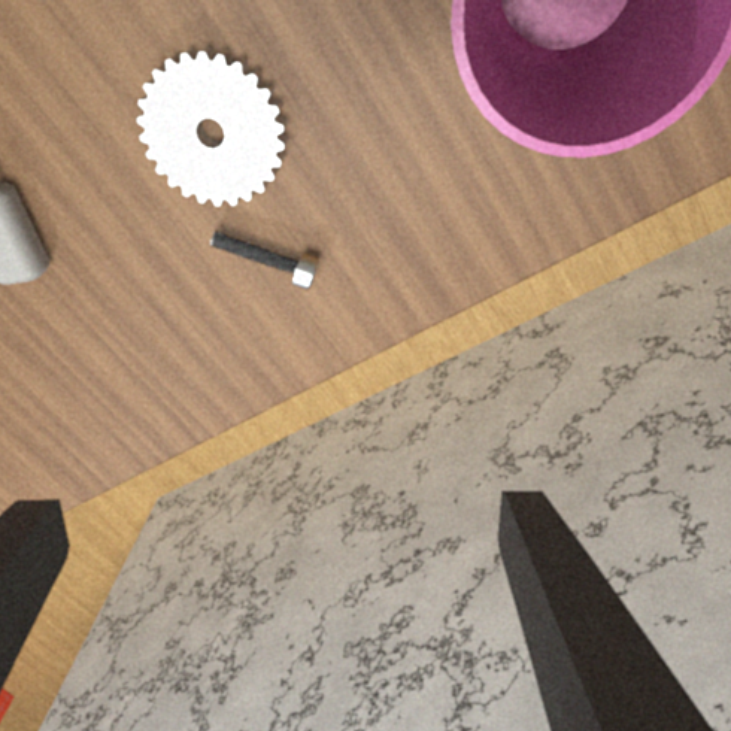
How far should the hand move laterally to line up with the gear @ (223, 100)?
left 3.7 cm

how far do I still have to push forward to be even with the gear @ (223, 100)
around 21.5 cm

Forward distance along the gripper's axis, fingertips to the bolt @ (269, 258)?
around 22.5 cm

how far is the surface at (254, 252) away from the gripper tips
around 22.8 cm

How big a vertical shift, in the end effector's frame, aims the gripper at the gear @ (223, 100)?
up 4.3 cm

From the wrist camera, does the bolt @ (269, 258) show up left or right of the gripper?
left

